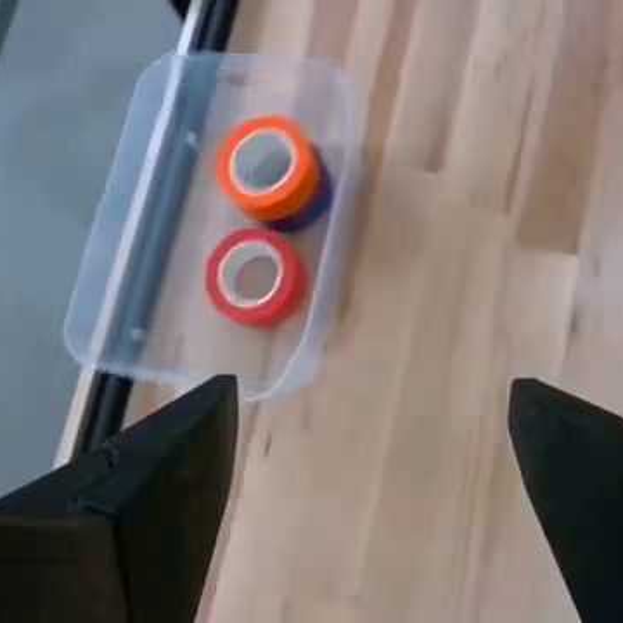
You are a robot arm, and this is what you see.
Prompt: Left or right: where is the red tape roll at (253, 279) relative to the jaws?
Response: Left.

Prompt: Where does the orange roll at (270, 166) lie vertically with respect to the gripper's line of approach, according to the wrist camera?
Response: 2.3 cm up.

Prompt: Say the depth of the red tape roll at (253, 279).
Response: 37.9 cm.

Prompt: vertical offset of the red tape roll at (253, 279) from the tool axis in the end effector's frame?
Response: 5.0 cm down.

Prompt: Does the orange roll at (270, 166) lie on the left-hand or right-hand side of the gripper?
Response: Left.

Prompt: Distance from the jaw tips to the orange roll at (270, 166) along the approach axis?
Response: 27.0 cm.

